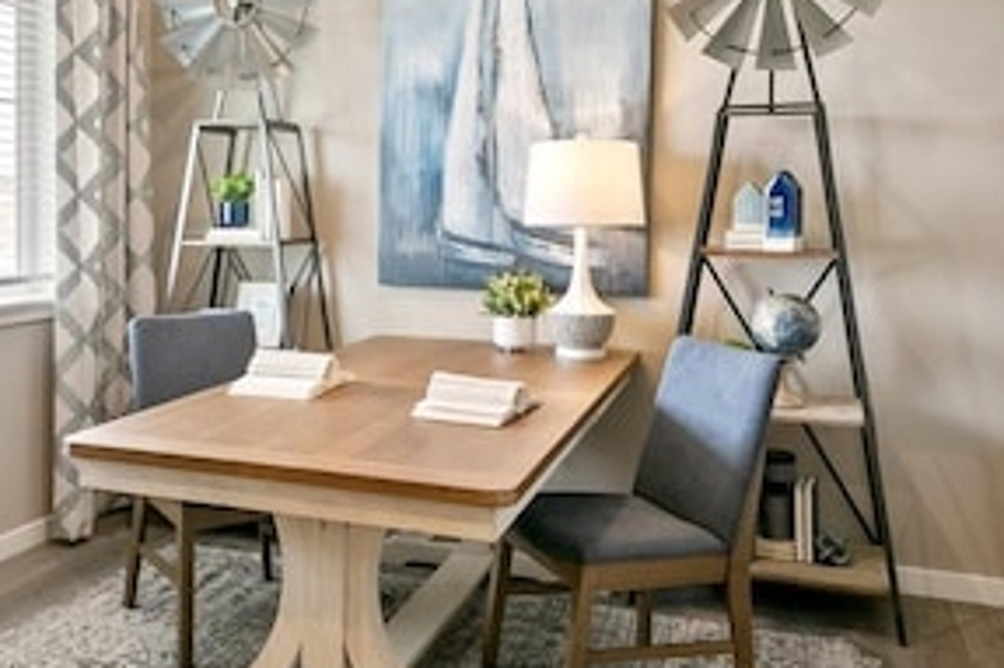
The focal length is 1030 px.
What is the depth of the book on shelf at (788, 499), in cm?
306.8
